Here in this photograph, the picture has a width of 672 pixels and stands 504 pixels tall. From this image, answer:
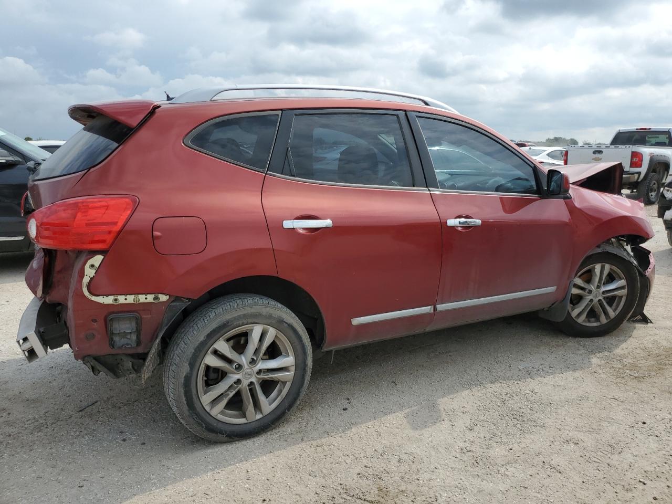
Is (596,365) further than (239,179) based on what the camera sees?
Yes

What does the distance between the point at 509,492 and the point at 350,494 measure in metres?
0.73

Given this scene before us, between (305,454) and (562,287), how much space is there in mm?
2361

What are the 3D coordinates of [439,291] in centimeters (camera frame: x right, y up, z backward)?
(66, -25, -340)

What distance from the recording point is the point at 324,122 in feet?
10.2

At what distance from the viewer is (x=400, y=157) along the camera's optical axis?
333 cm

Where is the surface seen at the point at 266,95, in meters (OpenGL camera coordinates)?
(-0.40, 0.91, -3.07)

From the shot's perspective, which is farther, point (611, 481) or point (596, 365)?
point (596, 365)

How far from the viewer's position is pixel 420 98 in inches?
144

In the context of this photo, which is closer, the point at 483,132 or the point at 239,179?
the point at 239,179

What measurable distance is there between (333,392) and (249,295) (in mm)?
1013

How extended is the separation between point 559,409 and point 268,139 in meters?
2.34

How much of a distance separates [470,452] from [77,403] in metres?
2.39

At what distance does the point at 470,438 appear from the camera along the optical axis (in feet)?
9.51

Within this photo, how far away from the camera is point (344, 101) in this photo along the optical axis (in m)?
3.23

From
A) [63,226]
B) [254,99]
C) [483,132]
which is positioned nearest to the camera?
[63,226]

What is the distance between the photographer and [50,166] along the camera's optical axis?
3.05 m

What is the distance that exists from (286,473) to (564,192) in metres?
2.66

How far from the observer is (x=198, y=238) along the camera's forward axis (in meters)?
2.61

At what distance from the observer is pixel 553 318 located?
4.18 metres

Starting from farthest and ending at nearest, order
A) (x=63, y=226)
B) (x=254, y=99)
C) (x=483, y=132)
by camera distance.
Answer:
(x=483, y=132)
(x=254, y=99)
(x=63, y=226)

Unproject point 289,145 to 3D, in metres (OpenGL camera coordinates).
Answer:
(-0.26, 0.60, -2.98)

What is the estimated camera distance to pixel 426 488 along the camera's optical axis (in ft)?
8.20
